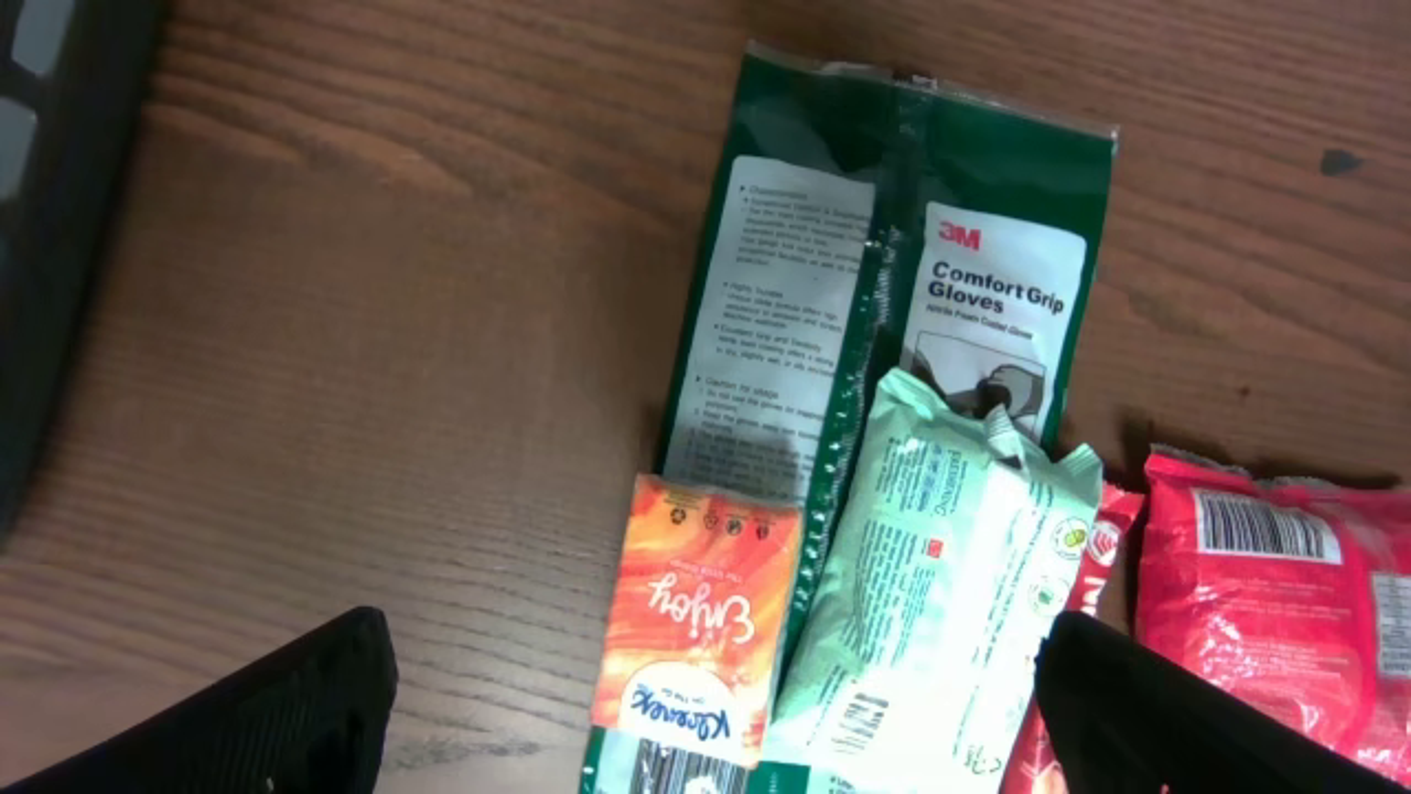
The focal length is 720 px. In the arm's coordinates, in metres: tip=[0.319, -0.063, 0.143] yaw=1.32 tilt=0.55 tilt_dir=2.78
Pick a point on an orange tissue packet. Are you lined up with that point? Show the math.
Orange tissue packet: pixel (697, 614)
Spot straight below the gripper: (679, 551)
Error right in the picture ≈ 0.005 m
Error up in the picture ≈ -0.017 m
Picture right, in the arm's axes = (cos(yaw), sin(yaw)) = (cos(1.32), sin(1.32)) = (0.248, 0.969)
Picture up, in the arm's axes = (-sin(yaw), cos(yaw)) = (-0.969, 0.248)
Move = error right × picture right + error up × picture up = 0.005 × (0.248, 0.969) + (-0.017) × (-0.969, 0.248) = (0.018, 0.001) m
New position = tip + move = (0.319, -0.063) + (0.018, 0.001) = (0.337, -0.062) m
Length of the move = √(0.018² + 0.001²) = 0.018 m
Lined up (within 0.02 m)? 0.018 < 0.02, so yes
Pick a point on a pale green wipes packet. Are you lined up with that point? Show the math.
Pale green wipes packet: pixel (966, 517)
Spot straight below the gripper: (679, 551)
Error right in the picture ≈ 0.086 m
Error up in the picture ≈ 0.010 m
Picture right, in the arm's axes = (cos(yaw), sin(yaw)) = (cos(1.32), sin(1.32)) = (0.248, 0.969)
Picture up, in the arm's axes = (-sin(yaw), cos(yaw)) = (-0.969, 0.248)
Move = error right × picture right + error up × picture up = 0.086 × (0.248, 0.969) + 0.010 × (-0.969, 0.248) = (0.012, 0.086) m
New position = tip + move = (0.319, -0.063) + (0.012, 0.086) = (0.331, 0.023) m
Length of the move = √(0.012² + 0.086²) = 0.087 m
Lined up (within 0.02 m)? 0.087 ≥ 0.02, so no
